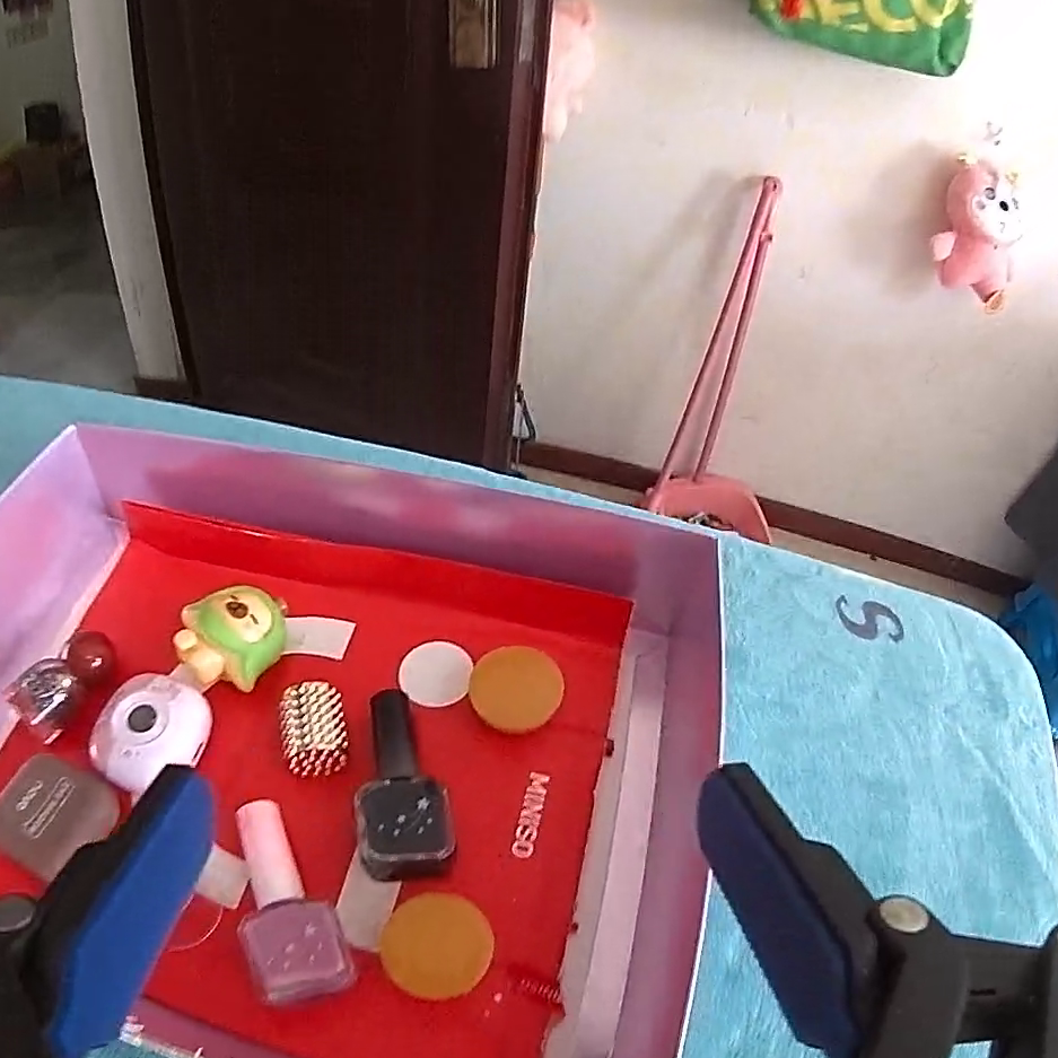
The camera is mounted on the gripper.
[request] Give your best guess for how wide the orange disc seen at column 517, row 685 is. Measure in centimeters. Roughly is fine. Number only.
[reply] 4
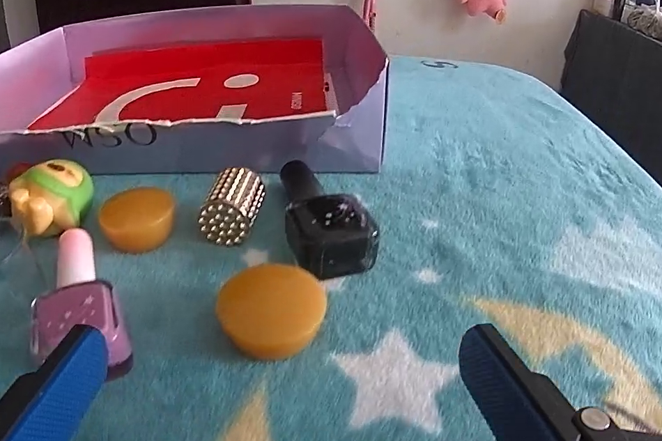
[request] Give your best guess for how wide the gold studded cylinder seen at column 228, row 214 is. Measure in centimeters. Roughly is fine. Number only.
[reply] 2
